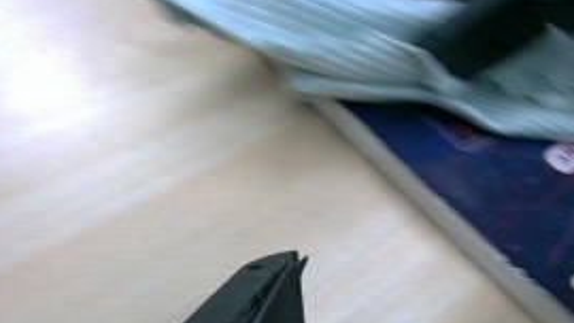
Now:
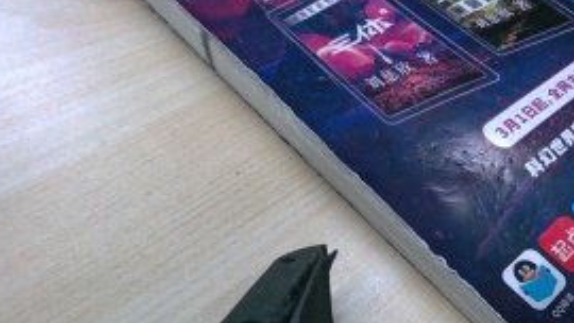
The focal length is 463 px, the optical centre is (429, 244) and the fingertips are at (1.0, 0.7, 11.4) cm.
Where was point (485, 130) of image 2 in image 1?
[548, 157]
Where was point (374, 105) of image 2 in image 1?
[451, 134]
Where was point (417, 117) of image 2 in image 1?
[489, 146]
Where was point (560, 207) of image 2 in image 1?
out of view
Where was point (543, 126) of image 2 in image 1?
out of view
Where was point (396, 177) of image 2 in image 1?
[473, 198]
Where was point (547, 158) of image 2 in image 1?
out of view
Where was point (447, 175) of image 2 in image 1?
[517, 195]
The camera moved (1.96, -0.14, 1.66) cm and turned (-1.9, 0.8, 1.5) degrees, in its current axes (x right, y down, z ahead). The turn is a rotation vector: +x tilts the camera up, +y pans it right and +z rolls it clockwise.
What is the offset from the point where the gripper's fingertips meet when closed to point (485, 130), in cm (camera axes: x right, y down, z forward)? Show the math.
In image 1: (548, 157)
Lens distortion: small
Without the rotation = (548, 157) rotated by (1.9, -0.8, -1.5) degrees = (539, 138)
Disparity in x = 539 - 485 = 54 px
Pixels from centre = 539 - 429 = 110 px
Depth = (focal length * move right - pixels from centre * move ahead) / disparity = (463 * 1.96 - 110 * 1.66) / 54 = (907.48 - 182.6) / 54 = 724.88 / 54 = 13.4 cm
Right of the camera = (x - centre x) * depth / focal length = (485 - 429) * 13.4 / 463 = 1.6 cm
Down from the camera = (y - centre y) * depth / focal length = (130 - 244) * 13.4 / 463 = -3.3 cm
From the fingertips = (right, down, depth) - fingertips = (1.6, -3.3, 13.4) - (1.0, 0.7, 11.4) = (0.6, -4.0, 2.0) cm
Would closing now pinch that exact spot? no
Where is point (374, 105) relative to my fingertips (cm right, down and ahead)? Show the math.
In image 1: (451, 134)
Lens distortion: small
Without the rotation = (451, 134) rotated by (1.9, -0.8, -1.5) degrees = (442, 117)
Disparity in x = 442 - 374 = 68 px
Pixels from centre = 442 - 429 = 13 px
Depth = (focal length * move right - pixels from centre * move ahead) / disparity = (463 * 1.96 - 13 * 1.66) / 68 = (907.48 - 21.58) / 68 = 885.9 / 68 = 13.0 cm
Right of the camera = (x - centre x) * depth / focal length = (374 - 429) * 13.0 / 463 = -1.5 cm
Down from the camera = (y - centre y) * depth / focal length = (105 - 244) * 13.0 / 463 = -3.9 cm
From the fingertips = (right, down, depth) - fingertips = (-1.5, -3.9, 13.0) - (1.0, 0.7, 11.4) = (-2.5, -4.6, 1.6) cm
Would closing now pinch that exact spot? no
